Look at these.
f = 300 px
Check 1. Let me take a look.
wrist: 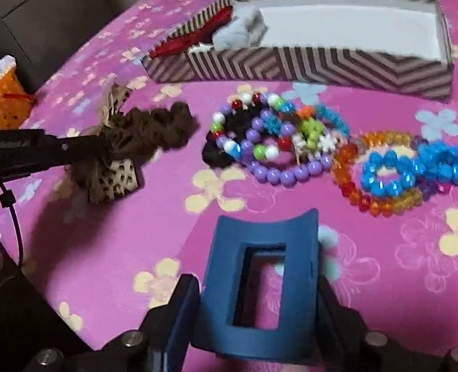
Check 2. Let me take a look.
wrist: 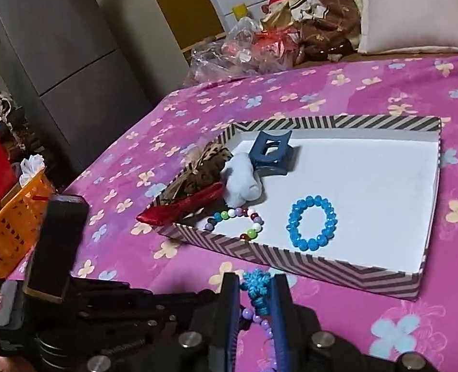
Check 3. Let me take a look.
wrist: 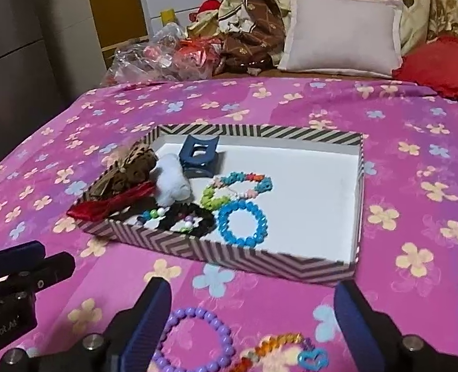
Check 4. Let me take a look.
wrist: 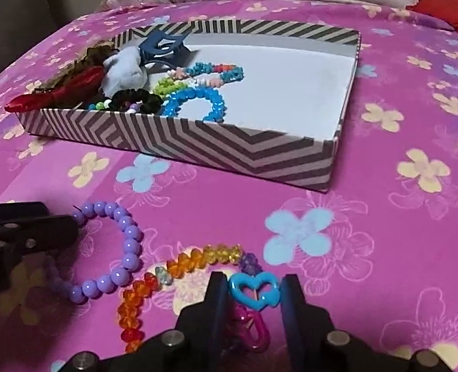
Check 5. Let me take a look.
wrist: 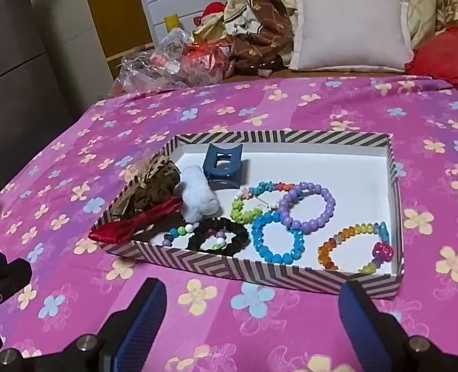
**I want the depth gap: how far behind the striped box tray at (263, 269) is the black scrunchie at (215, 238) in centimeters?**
Behind the striped box tray at (263, 269), at a greater camera distance, sits the black scrunchie at (215, 238), by 8.4cm.

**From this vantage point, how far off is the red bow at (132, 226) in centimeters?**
The red bow at (132, 226) appears at a camera distance of 30.4cm.

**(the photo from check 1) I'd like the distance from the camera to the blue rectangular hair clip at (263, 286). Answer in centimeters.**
From the look of it, the blue rectangular hair clip at (263, 286) is 14.5cm from the camera.

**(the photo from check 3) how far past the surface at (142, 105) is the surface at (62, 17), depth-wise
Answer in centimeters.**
The surface at (62, 17) is more remote from the camera than the surface at (142, 105) by 64.1cm.

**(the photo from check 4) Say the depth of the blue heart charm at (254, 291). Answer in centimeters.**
The blue heart charm at (254, 291) lies at roughly 12.5cm from the camera.

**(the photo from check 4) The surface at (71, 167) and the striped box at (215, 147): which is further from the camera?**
Between the surface at (71, 167) and the striped box at (215, 147), the object deeper in the scene is the surface at (71, 167).

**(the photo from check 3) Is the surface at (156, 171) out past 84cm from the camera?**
no

